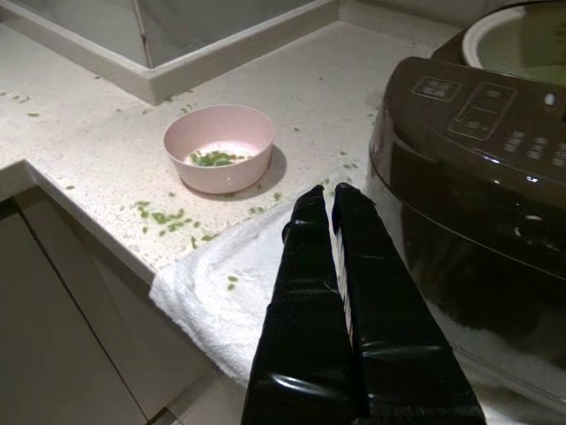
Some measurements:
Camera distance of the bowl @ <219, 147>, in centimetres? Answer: 53.6cm
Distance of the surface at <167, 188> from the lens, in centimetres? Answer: 49.2cm
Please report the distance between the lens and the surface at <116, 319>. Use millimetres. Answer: 784mm
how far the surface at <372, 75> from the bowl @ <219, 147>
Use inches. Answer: 10.7in
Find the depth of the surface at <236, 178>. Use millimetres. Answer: 458mm
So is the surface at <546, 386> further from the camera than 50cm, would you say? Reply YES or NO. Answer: NO
